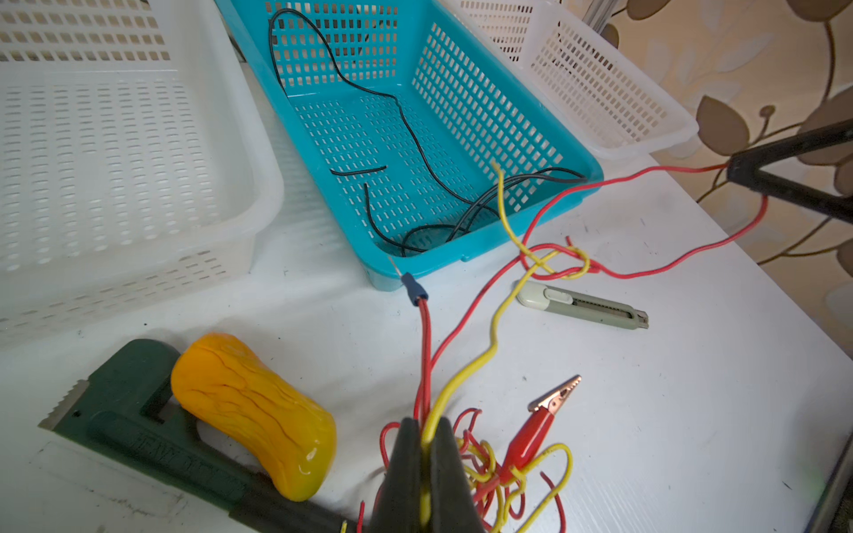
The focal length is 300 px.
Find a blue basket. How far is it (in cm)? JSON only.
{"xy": [404, 49], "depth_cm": 42.2}
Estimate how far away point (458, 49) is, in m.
0.373
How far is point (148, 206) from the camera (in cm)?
26.2
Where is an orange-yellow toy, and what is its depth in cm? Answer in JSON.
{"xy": [226, 387], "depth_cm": 18.0}
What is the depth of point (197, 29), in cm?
26.6
